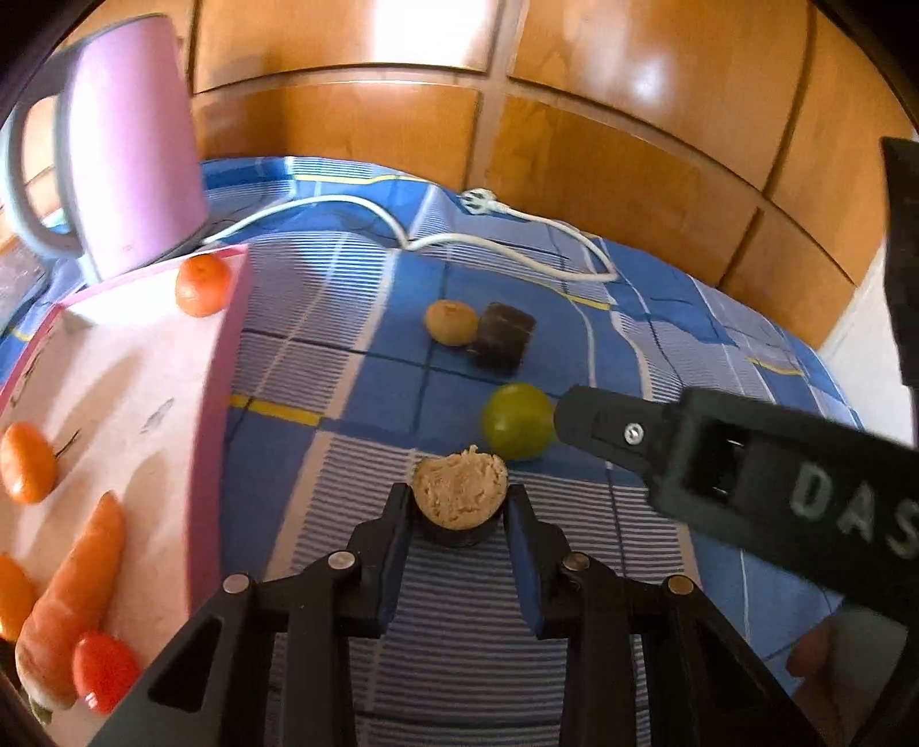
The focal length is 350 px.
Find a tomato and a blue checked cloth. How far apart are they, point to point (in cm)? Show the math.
Tomato: at (518, 429), depth ≈ 13.5 cm
Blue checked cloth: at (346, 392), depth ≈ 15.8 cm
Difference in the image plane ≈ 7.6 cm
Depth difference = 15.8 - 13.5 = 2.3 cm
Distance = √(difference in the image plane² + depth difference²) = √(7.6² + 2.3²) = 7.9 cm
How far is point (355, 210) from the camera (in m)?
0.296
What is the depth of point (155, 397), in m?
0.128
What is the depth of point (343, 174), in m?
0.315
